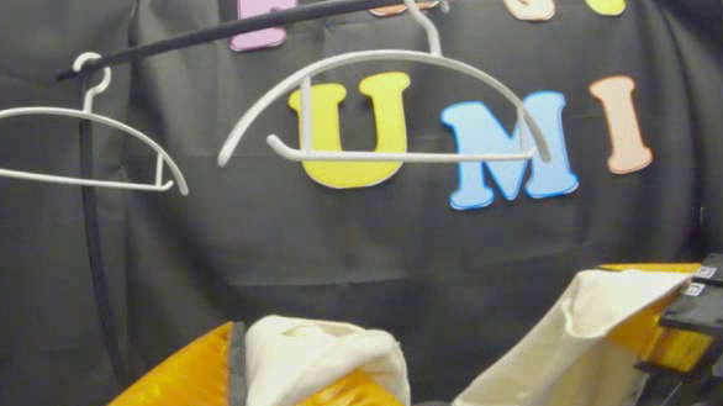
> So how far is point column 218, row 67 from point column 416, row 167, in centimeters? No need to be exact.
Approximately 64 cm
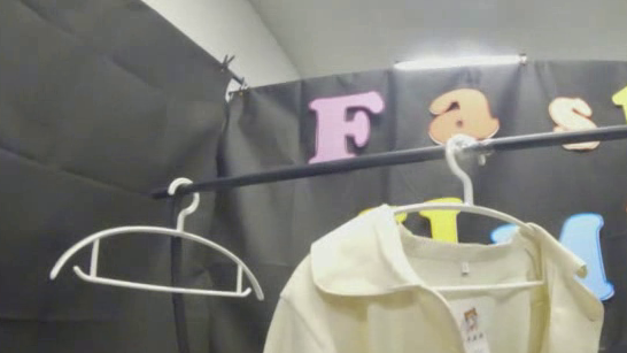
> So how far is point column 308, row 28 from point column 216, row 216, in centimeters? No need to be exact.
Approximately 274 cm
